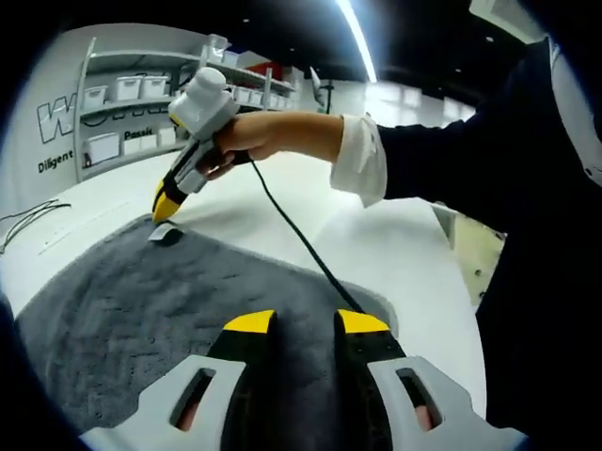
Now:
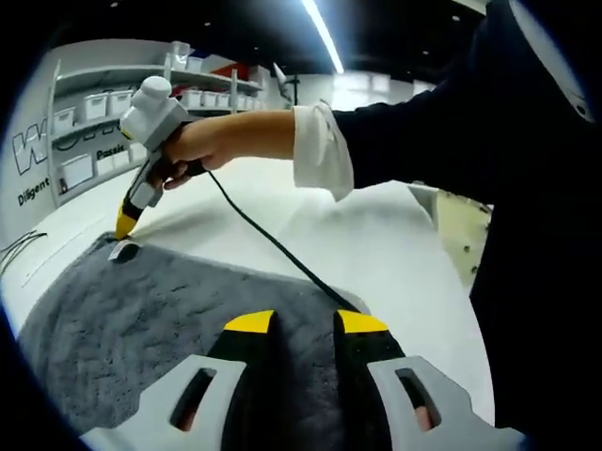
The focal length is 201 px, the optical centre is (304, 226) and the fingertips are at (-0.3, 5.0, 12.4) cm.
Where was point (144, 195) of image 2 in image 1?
[192, 182]
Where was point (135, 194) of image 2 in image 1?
[184, 179]
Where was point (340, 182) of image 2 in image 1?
[374, 191]
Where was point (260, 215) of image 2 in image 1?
[293, 212]
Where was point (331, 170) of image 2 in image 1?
[369, 179]
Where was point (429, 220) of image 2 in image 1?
[445, 238]
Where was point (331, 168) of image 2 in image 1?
[369, 177]
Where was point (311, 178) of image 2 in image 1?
[350, 183]
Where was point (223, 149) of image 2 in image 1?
[272, 144]
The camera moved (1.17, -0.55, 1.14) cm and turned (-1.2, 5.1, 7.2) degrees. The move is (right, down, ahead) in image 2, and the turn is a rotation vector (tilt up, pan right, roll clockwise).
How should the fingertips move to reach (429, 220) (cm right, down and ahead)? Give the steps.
In image 1: (445, 238)
Lens distortion: too large to triangulate
Depth ~ 28.1 cm
Right of the camera ~ 20.4 cm
Down from the camera ~ -0.9 cm
From the fingertips = (right, down, depth) - fingertips = (20.4, -0.9, 28.1) - (-0.3, 5.0, 12.4) = (20.7, -5.9, 15.7) cm
Between the fingers? no
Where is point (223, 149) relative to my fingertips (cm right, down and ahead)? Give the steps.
In image 1: (272, 144)
Lens distortion: too large to triangulate
Depth ~ 20.2 cm
Right of the camera ~ -9.1 cm
Down from the camera ~ -8.6 cm
From the fingertips = (right, down, depth) - fingertips = (-9.1, -8.6, 20.2) - (-0.3, 5.0, 12.4) = (-8.8, -13.6, 7.8) cm
Between the fingers? no
